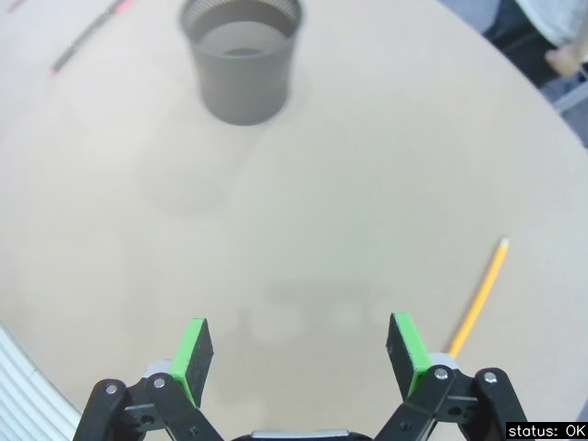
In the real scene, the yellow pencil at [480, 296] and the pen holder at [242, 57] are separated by 27.6 centimeters, point to point.
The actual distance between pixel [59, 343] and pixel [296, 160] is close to 26.7 centimeters.
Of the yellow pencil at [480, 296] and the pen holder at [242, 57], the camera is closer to the pen holder.
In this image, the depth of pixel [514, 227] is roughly 29.0 centimeters.
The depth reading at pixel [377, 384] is 25.6 centimeters.
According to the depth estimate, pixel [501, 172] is 29.6 centimeters from the camera.
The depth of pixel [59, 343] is 23.1 centimeters.
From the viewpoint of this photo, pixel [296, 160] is 27.4 centimeters away.
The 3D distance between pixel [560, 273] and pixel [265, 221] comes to 33.0 centimeters.
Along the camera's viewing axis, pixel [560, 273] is 29.0 centimeters out.
